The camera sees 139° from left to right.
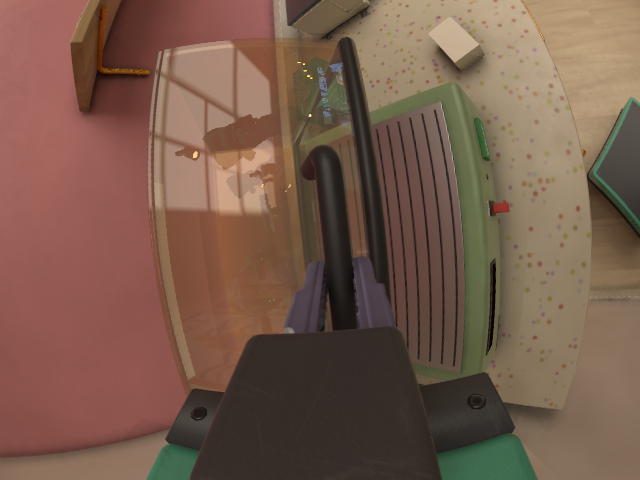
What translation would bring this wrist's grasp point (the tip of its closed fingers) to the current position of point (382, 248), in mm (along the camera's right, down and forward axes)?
(36, -13, 35)

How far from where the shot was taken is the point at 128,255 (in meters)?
0.415

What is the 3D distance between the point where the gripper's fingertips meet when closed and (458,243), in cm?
21.5

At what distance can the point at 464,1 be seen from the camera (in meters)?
0.308

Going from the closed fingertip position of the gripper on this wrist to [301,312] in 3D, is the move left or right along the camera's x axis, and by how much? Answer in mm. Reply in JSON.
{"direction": "left", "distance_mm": 21}

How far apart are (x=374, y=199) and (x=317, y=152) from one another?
0.236 ft

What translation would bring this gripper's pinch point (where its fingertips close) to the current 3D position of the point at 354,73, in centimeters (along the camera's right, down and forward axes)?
(1.7, -16.4, 2.9)

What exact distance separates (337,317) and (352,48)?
0.227 metres

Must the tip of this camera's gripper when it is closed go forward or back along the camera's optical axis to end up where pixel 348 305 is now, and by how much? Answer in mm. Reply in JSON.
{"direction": "back", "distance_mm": 22}

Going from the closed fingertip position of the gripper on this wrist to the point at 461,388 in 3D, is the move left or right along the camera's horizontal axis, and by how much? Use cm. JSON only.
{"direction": "right", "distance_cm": 2.1}

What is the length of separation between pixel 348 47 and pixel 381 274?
0.670 feet

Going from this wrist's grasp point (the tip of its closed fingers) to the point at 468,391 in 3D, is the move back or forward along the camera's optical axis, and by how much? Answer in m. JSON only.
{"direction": "back", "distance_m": 0.119}

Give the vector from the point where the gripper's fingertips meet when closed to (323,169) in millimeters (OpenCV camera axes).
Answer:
(-11, -59, -25)

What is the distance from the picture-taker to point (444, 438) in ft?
0.127

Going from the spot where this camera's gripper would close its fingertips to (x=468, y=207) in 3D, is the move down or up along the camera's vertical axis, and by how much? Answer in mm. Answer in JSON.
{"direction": "up", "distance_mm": 60}

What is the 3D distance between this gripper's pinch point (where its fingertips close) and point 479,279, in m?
0.229

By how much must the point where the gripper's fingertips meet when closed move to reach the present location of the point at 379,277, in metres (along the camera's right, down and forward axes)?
(0.034, 0.010, 0.036)

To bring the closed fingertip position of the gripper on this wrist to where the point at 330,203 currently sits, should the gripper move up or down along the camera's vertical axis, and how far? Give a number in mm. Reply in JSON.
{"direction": "up", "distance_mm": 39}

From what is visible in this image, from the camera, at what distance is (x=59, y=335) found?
29.7cm

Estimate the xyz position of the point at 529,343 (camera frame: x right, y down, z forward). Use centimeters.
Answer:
(36.3, 17.9, 32.9)
